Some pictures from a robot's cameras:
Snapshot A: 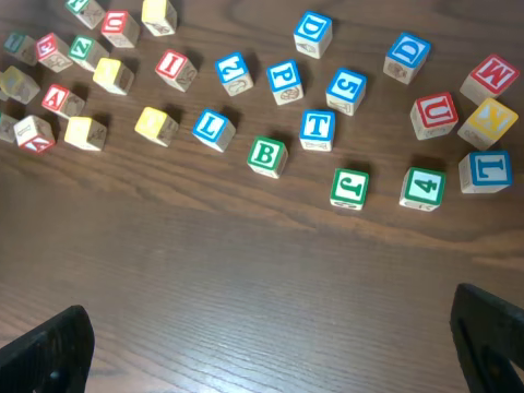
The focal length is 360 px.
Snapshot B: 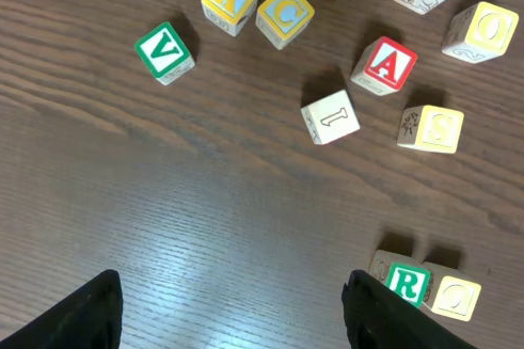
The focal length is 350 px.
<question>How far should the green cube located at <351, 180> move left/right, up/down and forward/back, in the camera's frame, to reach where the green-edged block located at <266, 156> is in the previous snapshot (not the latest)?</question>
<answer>7.6 centimetres to the left, then 2.4 centimetres up, then 2.3 centimetres forward.</answer>
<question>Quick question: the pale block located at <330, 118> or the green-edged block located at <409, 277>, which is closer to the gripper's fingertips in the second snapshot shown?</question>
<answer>The pale block.</answer>
